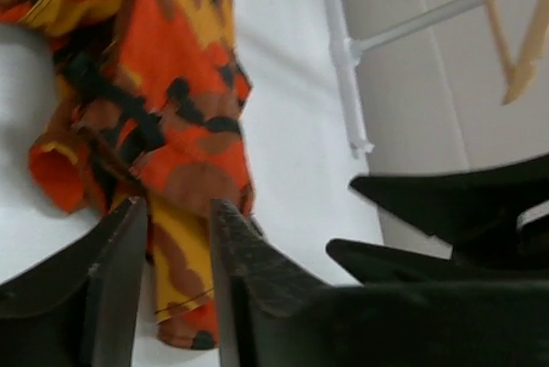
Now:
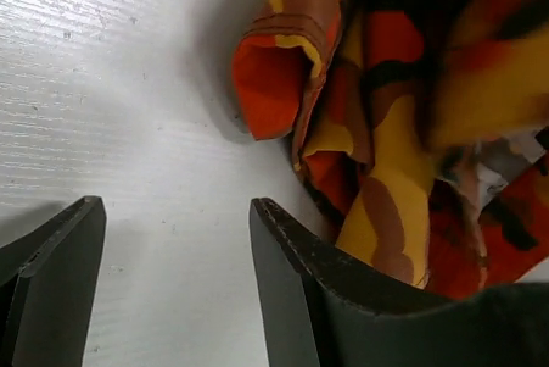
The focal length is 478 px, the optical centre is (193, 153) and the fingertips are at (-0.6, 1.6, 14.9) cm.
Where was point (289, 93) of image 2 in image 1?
[72, 178]
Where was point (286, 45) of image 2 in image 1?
[47, 150]
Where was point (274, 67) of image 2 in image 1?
[56, 164]
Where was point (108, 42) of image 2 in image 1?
out of view
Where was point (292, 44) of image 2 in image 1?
[50, 148]
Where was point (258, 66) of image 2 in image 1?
[47, 166]
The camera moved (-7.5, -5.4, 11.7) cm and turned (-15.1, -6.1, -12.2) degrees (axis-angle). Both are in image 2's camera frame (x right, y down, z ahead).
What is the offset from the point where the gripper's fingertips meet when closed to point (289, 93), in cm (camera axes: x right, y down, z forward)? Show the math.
In image 1: (72, 178)
Lens distortion: small
Without the rotation = (72, 178) rotated by (15.1, 6.1, 12.2) degrees = (133, 31)
Shift in x = 133 - 289 = -156 px
Pixels from centre = 133 - 193 = -60 px
Depth = (focal length × move right - pixels from centre × move ahead) / shift = (478 × (-7.5) - (-60) × 11.7) / (-156) = (-3585 - (-702)) / (-156) = -2883 / (-156) = 18.5 cm
Right of the camera = (x - centre x) × depth / focal length = (289 - 193) × 18.5 / 478 = 3.7 cm
Down from the camera = (y - centre y) × depth / focal length = (93 - 153) × 18.5 / 478 = -2.3 cm
From the fingertips = (right, down, depth) - fingertips = (3.7, -2.3, 18.5) - (-0.6, 1.6, 14.9) = (4.3, -3.9, 3.6) cm
Is that point where the fingertips would close? no
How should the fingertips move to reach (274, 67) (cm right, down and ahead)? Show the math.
In image 1: (56, 164)
Lens distortion: small
Without the rotation = (56, 164) rotated by (15.1, 6.1, 12.2) degrees = (120, 13)
Shift in x = 120 - 274 = -154 px
Pixels from centre = 120 - 193 = -73 px
Depth = (focal length × move right - pixels from centre × move ahead) / shift = (478 × (-7.5) - (-73) × 11.7) / (-154) = (-3585 - (-854.1)) / (-154) = -2730.9 / (-154) = 17.7 cm
Right of the camera = (x - centre x) × depth / focal length = (274 - 193) × 17.7 / 478 = 3.0 cm
Down from the camera = (y - centre y) × depth / focal length = (67 - 153) × 17.7 / 478 = -3.2 cm
From the fingertips = (right, down, depth) - fingertips = (3.0, -3.2, 17.7) - (-0.6, 1.6, 14.9) = (3.6, -4.8, 2.8) cm
Is that point where the fingertips would close? no
